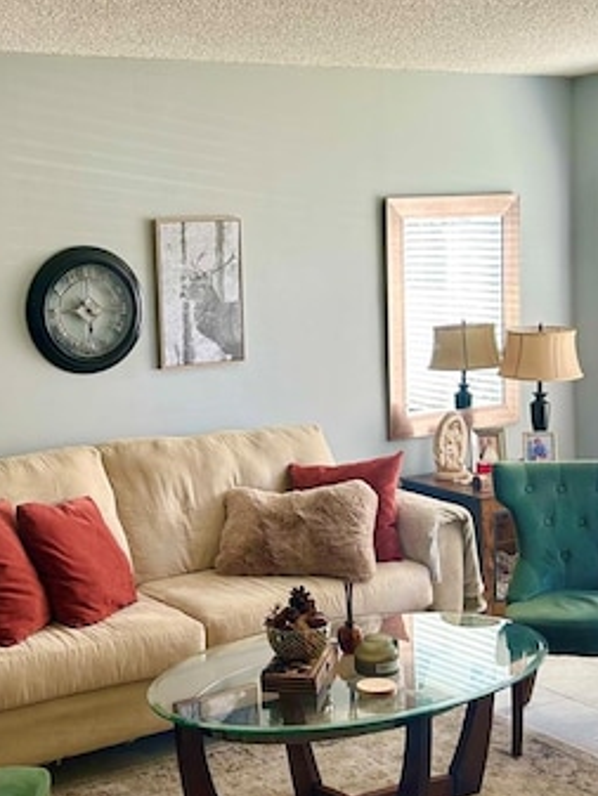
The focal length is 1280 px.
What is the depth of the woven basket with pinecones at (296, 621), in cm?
345.3
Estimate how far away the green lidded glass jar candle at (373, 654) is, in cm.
352.0
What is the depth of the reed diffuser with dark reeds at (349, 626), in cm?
363.7
